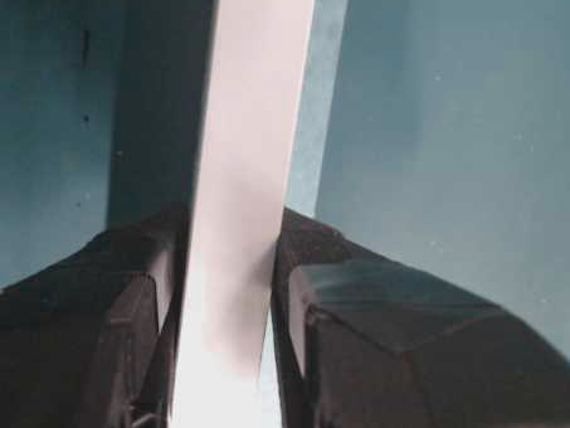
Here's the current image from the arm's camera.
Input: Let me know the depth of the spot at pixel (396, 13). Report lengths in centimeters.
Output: It's about 17 centimeters away.
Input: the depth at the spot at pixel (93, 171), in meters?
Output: It's 0.17 meters away.
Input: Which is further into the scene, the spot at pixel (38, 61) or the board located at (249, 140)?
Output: The spot at pixel (38, 61) is farther.
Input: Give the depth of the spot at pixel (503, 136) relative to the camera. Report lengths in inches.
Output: 7 inches or so.
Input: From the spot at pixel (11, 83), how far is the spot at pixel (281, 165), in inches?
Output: Somewhere around 3 inches.
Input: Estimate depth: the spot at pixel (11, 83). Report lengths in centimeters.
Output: 17 centimeters.
